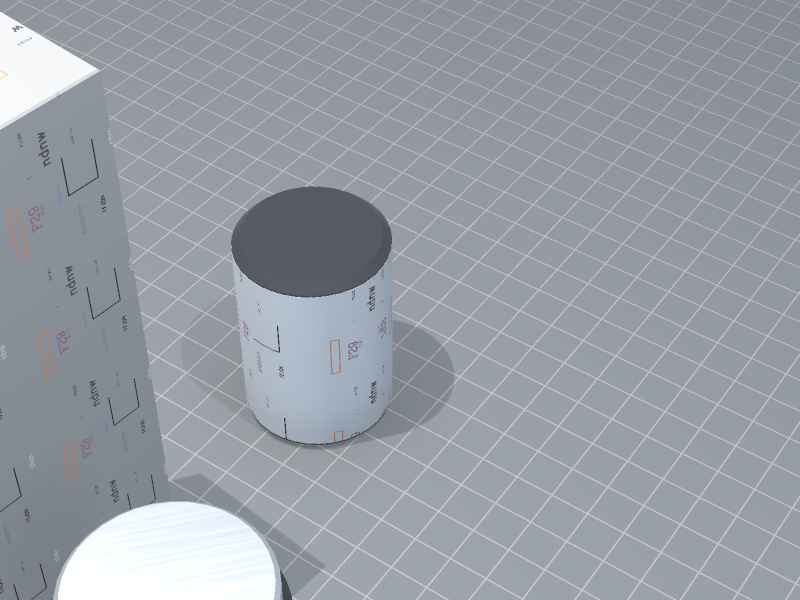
Say the depth of the can near (315, 313).
=> It's 27.1 inches away.
Farther one, point (94, 503) or point (400, 314)?
=> Point (400, 314), it's more distant.
What's the spatial distance between point (339, 574) and the can near (315, 313)?
=> 4.7 inches or so.
How far is point (142, 130) away from point (89, 217)?
=> approx 15.9 inches
depth from camera for point (178, 475)
=> 29.3 inches.
camera to point (142, 130) distance pls
=> Point (142, 130) sits about 36.8 inches away.
Compute the depth of point (74, 484) in camera coordinates.
=> Somewhere near 24.0 inches.
